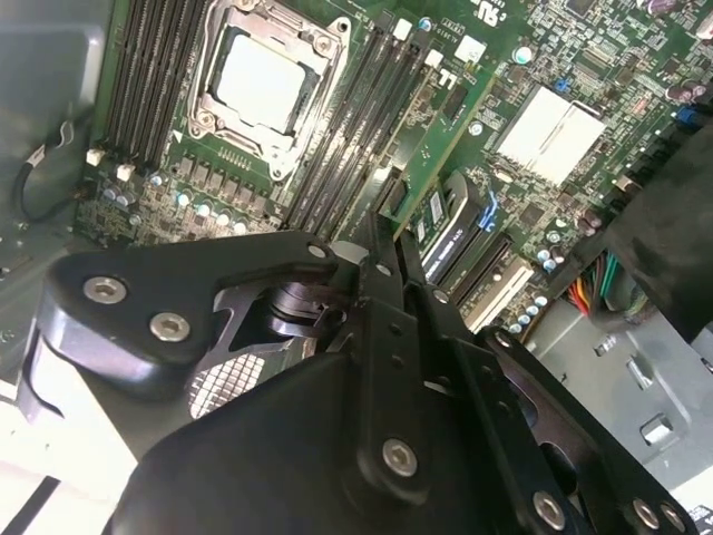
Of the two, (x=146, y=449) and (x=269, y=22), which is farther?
(x=269, y=22)

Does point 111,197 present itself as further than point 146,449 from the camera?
Yes

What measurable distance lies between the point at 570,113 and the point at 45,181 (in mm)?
307

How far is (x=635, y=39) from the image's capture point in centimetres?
22.6

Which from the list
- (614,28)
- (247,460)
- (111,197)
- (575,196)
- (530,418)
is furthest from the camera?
(111,197)

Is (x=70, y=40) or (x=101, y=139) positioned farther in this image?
(x=101, y=139)

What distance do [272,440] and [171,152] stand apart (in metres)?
0.259

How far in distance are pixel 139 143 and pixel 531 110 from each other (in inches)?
9.29

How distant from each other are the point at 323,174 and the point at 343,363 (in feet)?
0.670

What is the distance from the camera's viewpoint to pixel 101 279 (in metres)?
0.076

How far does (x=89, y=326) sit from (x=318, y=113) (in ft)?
0.708

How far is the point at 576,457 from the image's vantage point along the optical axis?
9.6 centimetres

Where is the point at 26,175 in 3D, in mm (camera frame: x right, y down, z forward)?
(-182, -49, 242)

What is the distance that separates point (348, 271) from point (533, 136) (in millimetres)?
171

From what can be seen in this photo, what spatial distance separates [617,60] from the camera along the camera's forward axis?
231 millimetres

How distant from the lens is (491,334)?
0.124 meters

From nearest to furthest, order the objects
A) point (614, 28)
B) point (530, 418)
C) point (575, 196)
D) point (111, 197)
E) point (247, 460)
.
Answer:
point (247, 460) → point (530, 418) → point (614, 28) → point (575, 196) → point (111, 197)

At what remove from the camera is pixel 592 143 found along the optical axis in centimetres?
24.3

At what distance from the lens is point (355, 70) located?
24.4cm

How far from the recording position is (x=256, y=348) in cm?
10.7

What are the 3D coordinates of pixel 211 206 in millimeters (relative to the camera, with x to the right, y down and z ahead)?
(-96, -38, 296)

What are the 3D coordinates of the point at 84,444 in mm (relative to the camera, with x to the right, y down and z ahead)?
(-45, 30, 73)

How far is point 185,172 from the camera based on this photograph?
282 millimetres
